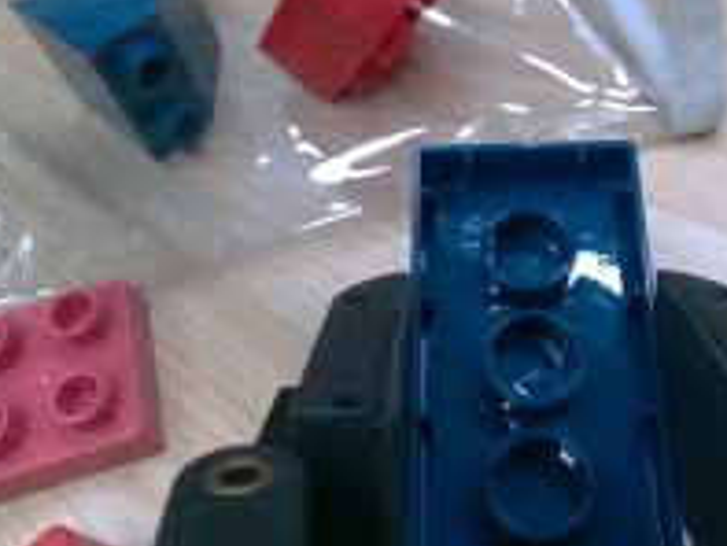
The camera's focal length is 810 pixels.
camera depth of the spot at (241, 201) (mm) = 166
closer to camera (the spot at (651, 540) vs the spot at (385, 234)) = spot at (651, 540)
the spot at (651, 540) → the spot at (385, 234) length (mm) = 87
distance from camera to the spot at (9, 130) (mm) = 188
the spot at (684, 263) range from camera (mm) = 141
Euclidean the spot at (145, 356)–the spot at (684, 263) (mm) = 99
